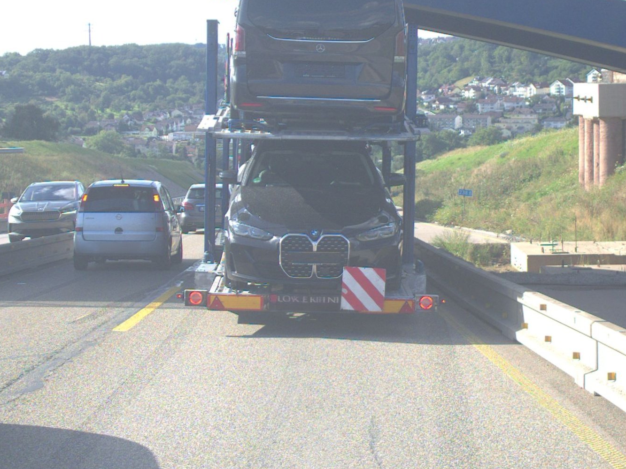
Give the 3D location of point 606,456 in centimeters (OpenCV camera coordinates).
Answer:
(163, 123, 900)

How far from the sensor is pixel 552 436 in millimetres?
9871

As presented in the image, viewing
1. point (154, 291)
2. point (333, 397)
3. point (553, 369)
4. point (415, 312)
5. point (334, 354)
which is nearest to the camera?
point (333, 397)

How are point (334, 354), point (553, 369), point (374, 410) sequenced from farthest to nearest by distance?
point (334, 354)
point (553, 369)
point (374, 410)

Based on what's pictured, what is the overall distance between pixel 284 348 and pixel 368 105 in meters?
2.79

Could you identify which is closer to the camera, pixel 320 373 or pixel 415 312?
pixel 320 373

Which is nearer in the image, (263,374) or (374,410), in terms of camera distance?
(374,410)

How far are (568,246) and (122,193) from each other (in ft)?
43.7

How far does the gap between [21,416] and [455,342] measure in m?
6.20

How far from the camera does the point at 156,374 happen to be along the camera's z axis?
12779 millimetres

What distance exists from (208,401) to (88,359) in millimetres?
2860

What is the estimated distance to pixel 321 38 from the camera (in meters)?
16.1

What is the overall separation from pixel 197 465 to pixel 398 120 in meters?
8.76

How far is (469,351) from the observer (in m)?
14.7

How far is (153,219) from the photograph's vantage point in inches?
1068

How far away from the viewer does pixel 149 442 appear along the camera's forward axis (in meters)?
9.64

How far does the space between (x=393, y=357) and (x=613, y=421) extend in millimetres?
4018

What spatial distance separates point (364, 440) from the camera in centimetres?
967

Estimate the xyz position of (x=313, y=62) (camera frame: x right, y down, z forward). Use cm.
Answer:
(1, -172, 1616)

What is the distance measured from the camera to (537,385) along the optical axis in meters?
12.2

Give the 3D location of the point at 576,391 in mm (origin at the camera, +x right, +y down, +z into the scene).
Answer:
(1964, 1162, 12017)

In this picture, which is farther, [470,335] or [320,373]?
[470,335]

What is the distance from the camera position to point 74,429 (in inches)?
390
